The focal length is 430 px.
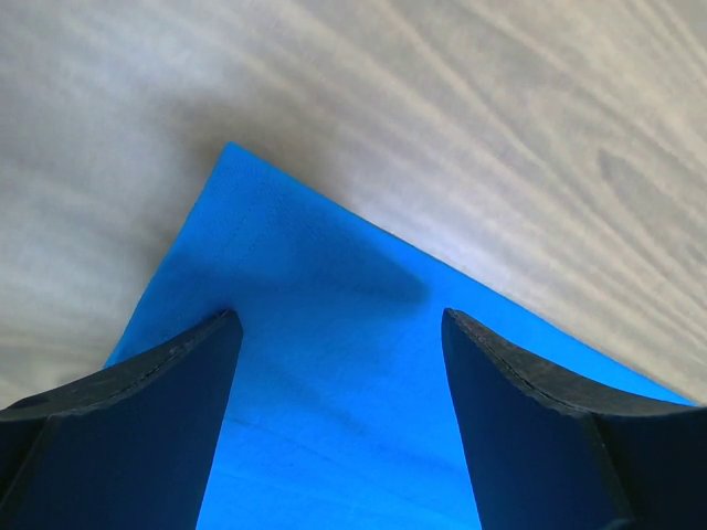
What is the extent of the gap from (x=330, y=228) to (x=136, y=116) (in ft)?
0.226

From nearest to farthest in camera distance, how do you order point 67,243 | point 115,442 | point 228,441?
1. point 115,442
2. point 67,243
3. point 228,441

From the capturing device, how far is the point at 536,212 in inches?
6.81

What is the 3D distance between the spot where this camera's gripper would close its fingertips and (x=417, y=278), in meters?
0.035

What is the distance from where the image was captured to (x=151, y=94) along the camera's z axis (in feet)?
0.420

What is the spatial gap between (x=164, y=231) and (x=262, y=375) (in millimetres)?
63

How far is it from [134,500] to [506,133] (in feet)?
0.517

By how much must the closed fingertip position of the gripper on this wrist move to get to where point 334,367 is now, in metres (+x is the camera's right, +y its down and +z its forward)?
(-0.003, 0.021, 0.018)

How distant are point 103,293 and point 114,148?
0.046 m

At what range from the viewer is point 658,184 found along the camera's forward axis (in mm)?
185

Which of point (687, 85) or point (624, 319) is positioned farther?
point (624, 319)

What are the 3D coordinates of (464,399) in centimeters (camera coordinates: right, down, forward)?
(3.1, 3.6, 12.2)

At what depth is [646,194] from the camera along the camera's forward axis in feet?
0.606

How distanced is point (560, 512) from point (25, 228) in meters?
0.155

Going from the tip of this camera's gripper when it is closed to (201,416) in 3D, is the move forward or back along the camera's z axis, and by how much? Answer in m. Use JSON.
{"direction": "back", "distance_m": 0.035}

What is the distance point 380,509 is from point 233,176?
0.521 feet

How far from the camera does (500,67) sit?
15.3 centimetres

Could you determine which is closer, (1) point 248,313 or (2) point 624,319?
(1) point 248,313

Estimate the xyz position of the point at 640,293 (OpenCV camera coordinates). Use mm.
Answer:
(132, 10, 199)

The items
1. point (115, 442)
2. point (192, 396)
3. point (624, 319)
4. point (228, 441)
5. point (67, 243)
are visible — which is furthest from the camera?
point (624, 319)

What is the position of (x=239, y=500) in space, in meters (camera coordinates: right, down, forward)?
(-0.048, 0.094, 0.175)

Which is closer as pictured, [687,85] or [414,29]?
[414,29]

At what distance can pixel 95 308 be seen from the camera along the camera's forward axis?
5.54 inches

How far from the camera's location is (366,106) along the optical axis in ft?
0.475

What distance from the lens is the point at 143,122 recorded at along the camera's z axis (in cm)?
12.9

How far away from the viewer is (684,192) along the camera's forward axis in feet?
0.622

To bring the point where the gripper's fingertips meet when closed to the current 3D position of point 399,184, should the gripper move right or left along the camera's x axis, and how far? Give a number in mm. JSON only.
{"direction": "right", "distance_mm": 21}
